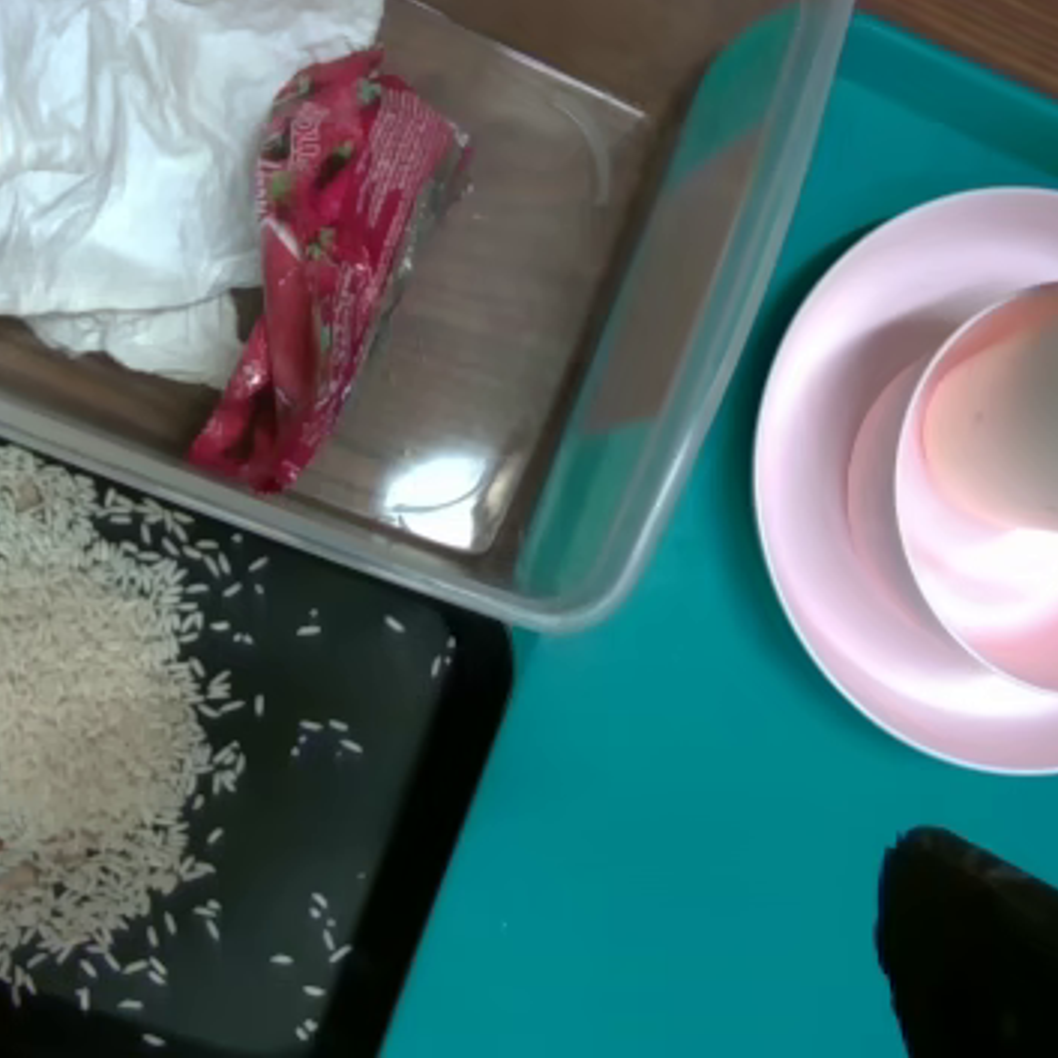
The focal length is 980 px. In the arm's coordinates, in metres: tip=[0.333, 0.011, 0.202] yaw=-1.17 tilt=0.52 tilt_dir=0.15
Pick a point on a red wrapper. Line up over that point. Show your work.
Red wrapper: at (361, 160)
Where the gripper would land: (324, 658)
Gap right in the picture ≈ 0.007 m
Gap up in the picture ≈ 0.138 m
Picture right, in the arm's axes = (cos(yaw), sin(yaw)) = (cos(-1.17), sin(-1.17)) = (0.390, -0.921)
Picture up, in the arm's axes = (-sin(yaw), cos(yaw)) = (0.921, 0.390)
Move = gap right · picture right + gap up · picture up = 0.007 · (0.390, -0.921) + 0.138 · (0.921, 0.390) = (0.130, 0.047) m
Target = tip + move = (0.333, 0.011) + (0.130, 0.047) = (0.463, 0.058) m
Length of the move = √(0.130² + 0.047²) = 0.138 m
Lined up before the move (within 0.02 m)? 0.138 ≥ 0.02, so no
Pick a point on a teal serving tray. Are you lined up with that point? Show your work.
Teal serving tray: at (651, 918)
Where the gripper would land: (324, 658)
Gap right in the picture ≈ 0.106 m
Gap up in the picture ≈ -0.084 m
Picture right, in the arm's axes = (cos(yaw), sin(yaw)) = (cos(-1.17), sin(-1.17)) = (0.390, -0.921)
Picture up, in the arm's axes = (-sin(yaw), cos(yaw)) = (0.921, 0.390)
Move = gap right · picture right + gap up · picture up = 0.106 · (0.390, -0.921) + (-0.084) · (0.921, 0.390) = (-0.036, -0.130) m
Target = tip + move = (0.333, 0.011) + (-0.036, -0.130) = (0.297, -0.119) m
Length of the move = √((-0.036)² + (-0.130)²) = 0.135 m
Lined up (within 0.02 m)? 0.135 ≥ 0.02, so no
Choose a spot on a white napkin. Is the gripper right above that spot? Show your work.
White napkin: at (61, 97)
Where the gripper would land: (324, 658)
Gap right in the picture ≈ -0.074 m
Gap up in the picture ≈ 0.154 m
Picture right, in the arm's axes = (cos(yaw), sin(yaw)) = (cos(-1.17), sin(-1.17)) = (0.390, -0.921)
Picture up, in the arm's axes = (-sin(yaw), cos(yaw)) = (0.921, 0.390)
Move = gap right · picture right + gap up · picture up = -0.074 · (0.390, -0.921) + 0.154 · (0.921, 0.390) = (0.113, 0.128) m
Target = tip + move = (0.333, 0.011) + (0.113, 0.128) = (0.446, 0.139) m
Length of the move = √(0.113² + 0.128²) = 0.171 m
Lined up (within 0.02 m)? 0.171 ≥ 0.02, so no
